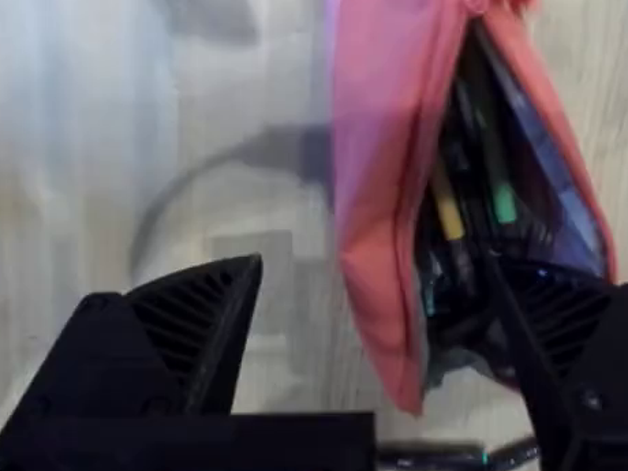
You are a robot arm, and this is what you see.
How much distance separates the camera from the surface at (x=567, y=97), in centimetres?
25.3 centimetres.
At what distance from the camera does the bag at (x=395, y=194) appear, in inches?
7.6 inches, roughly.
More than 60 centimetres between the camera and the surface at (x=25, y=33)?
No.
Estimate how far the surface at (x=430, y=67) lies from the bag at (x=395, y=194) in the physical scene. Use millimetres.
~50 millimetres
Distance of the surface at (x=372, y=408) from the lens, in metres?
Roughly 0.307 metres from the viewpoint.
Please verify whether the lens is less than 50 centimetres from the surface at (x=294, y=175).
Yes.
